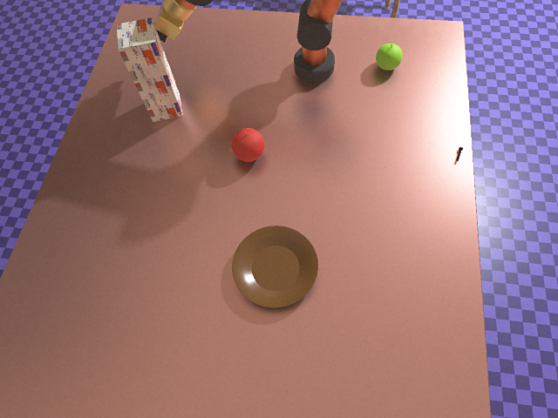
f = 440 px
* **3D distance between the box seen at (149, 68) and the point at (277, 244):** 16.8 inches
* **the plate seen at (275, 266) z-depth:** 32.4 inches
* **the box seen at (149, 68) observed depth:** 34.0 inches
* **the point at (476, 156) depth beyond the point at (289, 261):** 45.6 inches
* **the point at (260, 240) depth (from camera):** 33.0 inches
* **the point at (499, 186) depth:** 75.1 inches
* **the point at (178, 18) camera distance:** 35.8 inches
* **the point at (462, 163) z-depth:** 35.8 inches
